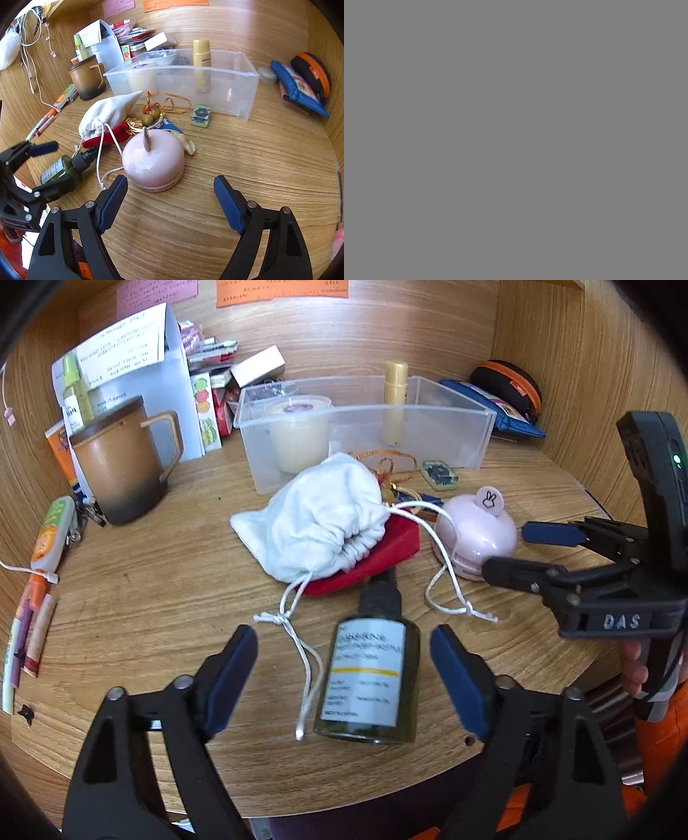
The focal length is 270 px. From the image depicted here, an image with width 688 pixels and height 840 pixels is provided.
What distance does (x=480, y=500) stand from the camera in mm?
153

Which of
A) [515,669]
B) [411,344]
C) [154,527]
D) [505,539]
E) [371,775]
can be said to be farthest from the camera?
[411,344]

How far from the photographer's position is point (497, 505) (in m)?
0.146

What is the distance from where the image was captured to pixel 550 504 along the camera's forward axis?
0.241m

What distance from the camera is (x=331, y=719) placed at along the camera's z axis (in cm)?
8.3

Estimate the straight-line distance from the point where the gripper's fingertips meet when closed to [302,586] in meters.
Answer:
0.032

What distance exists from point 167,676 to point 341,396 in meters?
0.360

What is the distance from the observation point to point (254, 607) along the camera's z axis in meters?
0.151

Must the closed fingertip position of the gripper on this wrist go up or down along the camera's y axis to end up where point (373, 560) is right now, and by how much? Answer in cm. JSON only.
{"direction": "up", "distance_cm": 3.4}

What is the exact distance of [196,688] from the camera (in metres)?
0.066

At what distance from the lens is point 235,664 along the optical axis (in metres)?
0.082

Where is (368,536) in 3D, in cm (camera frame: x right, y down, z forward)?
(1.3, -1.2, 14.5)

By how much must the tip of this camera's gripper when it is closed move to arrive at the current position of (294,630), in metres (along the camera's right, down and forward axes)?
(-0.028, 0.004, 0.011)

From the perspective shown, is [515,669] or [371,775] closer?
[371,775]

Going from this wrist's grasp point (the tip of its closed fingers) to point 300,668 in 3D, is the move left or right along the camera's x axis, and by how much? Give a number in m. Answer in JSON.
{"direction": "left", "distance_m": 0.022}

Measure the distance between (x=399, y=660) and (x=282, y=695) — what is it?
0.210 feet

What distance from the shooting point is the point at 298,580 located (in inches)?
5.66

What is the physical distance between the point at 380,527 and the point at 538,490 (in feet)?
0.846

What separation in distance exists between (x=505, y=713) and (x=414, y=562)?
0.131 m

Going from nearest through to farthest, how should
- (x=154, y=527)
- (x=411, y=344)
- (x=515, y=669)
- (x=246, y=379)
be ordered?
(x=515, y=669), (x=154, y=527), (x=246, y=379), (x=411, y=344)

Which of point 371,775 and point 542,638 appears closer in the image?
point 371,775

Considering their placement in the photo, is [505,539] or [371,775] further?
[505,539]

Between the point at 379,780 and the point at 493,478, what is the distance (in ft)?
1.009

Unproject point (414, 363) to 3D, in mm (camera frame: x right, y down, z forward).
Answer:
(131, -363, 381)

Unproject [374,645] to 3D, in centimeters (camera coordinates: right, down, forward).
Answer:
(1.2, 3.3, 9.7)

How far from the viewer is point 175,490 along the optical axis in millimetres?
241

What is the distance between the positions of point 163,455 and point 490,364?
0.559 m
